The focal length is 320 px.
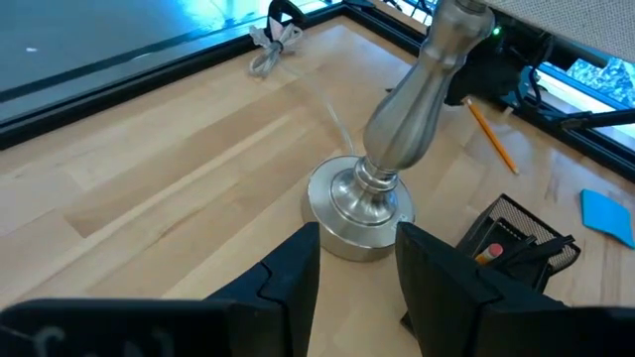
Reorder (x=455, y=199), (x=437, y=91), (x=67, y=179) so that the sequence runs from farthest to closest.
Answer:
(x=455, y=199)
(x=67, y=179)
(x=437, y=91)

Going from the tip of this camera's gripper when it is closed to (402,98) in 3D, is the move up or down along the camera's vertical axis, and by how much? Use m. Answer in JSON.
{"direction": "up", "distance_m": 0.084}

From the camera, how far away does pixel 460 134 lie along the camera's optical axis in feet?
1.793

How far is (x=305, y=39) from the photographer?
0.624m

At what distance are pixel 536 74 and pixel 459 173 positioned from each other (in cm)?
37.6

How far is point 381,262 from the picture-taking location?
358mm

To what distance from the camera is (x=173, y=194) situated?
0.347 meters

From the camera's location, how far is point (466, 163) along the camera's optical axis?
1.648 feet

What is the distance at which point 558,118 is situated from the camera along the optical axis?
600 mm

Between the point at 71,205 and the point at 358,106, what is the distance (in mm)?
403

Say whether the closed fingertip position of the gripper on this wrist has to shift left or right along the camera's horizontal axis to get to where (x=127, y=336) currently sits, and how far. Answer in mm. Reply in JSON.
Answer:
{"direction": "left", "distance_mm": 31}

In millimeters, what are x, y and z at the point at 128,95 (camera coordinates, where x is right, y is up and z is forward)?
(-250, 112, 415)

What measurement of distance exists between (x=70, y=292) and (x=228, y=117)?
265 mm

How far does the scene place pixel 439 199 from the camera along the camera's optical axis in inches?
17.28

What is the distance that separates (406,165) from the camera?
0.289 m

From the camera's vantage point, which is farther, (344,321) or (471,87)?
(471,87)

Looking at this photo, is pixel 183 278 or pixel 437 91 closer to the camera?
pixel 437 91

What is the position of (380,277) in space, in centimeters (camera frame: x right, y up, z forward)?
(6.5, -10.3, 34.6)

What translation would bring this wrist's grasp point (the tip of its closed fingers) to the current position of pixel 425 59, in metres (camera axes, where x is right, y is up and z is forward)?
(0.064, 0.106, 0.116)

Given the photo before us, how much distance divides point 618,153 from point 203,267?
0.743 m

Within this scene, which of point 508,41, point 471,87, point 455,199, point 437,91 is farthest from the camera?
point 508,41

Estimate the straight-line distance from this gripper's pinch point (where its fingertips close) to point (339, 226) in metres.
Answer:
0.225

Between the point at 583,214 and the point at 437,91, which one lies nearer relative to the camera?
the point at 437,91

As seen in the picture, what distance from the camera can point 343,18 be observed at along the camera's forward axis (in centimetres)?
72.0

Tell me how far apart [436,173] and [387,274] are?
0.631 ft

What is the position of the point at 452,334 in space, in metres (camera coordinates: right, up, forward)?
(0.028, -0.033, 0.068)

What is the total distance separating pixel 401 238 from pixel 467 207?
0.393 m
